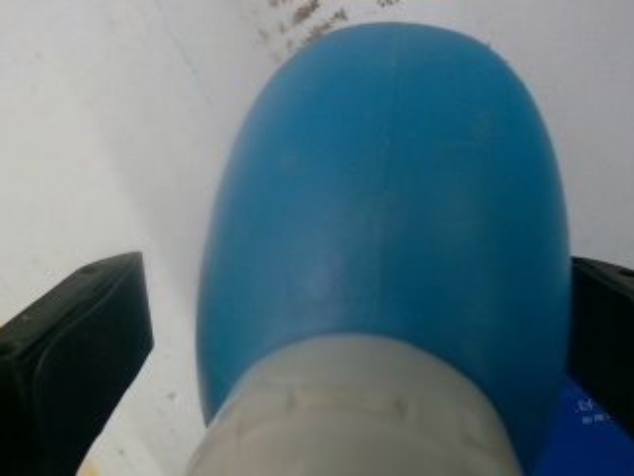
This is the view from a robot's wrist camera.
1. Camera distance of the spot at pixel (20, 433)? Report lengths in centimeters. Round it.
Roughly 6cm from the viewpoint.
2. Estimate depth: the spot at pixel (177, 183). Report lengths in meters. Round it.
Somewhere near 0.23m.
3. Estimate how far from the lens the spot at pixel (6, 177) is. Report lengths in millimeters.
Looks like 243mm.
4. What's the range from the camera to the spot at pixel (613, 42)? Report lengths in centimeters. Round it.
Somewhere near 18cm.
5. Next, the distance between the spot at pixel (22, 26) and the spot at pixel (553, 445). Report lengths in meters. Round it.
Close to 0.32m.
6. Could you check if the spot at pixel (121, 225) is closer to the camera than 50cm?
yes
